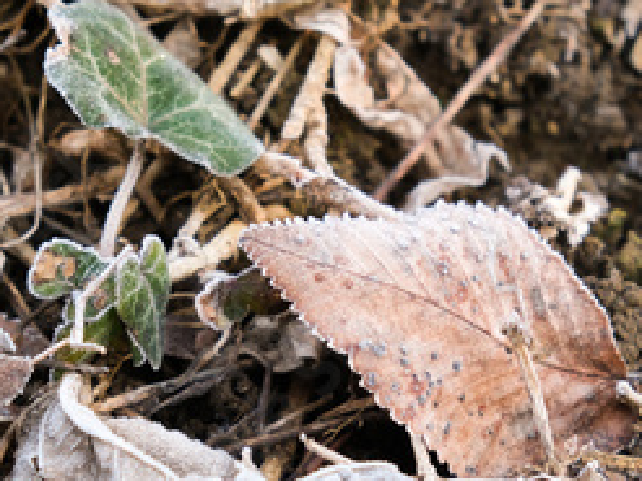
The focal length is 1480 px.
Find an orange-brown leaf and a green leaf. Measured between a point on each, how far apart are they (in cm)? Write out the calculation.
Orange-brown leaf: at (458, 328), depth ≈ 18.2 cm
Green leaf: at (141, 89), depth ≈ 19.7 cm
Offset across the image ≈ 5.2 cm
Depth offset = 19.7 − 18.2 = 1.5 cm
Distance = √(offset across the image² + depth offset²) = √(5.2² + 1.5²) = 5.4 cm
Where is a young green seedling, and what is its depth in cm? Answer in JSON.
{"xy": [141, 115], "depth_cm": 19.5}
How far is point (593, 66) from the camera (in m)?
0.23
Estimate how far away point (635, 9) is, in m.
0.23
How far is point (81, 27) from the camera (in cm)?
19.2
